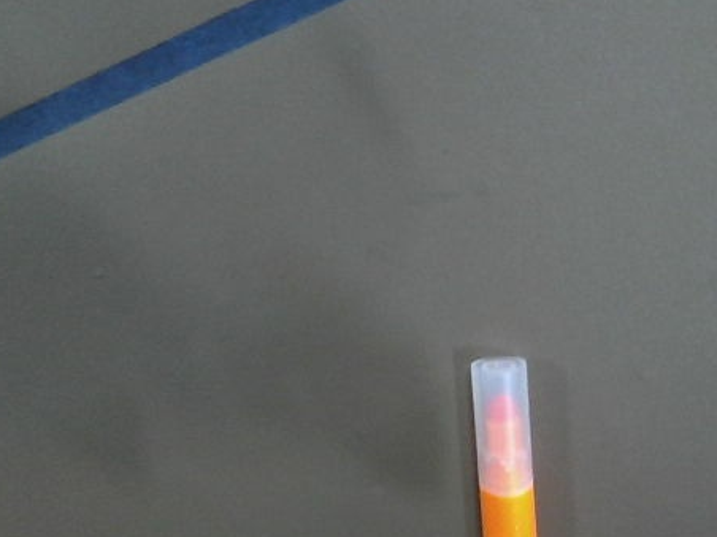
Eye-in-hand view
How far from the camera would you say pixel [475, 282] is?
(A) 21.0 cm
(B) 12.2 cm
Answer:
(A)
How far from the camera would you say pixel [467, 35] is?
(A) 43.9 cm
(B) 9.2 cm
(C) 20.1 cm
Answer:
(C)
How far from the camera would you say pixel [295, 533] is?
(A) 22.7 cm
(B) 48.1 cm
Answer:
(A)
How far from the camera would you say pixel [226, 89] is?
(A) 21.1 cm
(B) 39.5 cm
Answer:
(A)
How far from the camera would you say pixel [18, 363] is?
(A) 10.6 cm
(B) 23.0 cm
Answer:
(B)
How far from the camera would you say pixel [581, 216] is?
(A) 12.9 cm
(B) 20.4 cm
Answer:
(B)
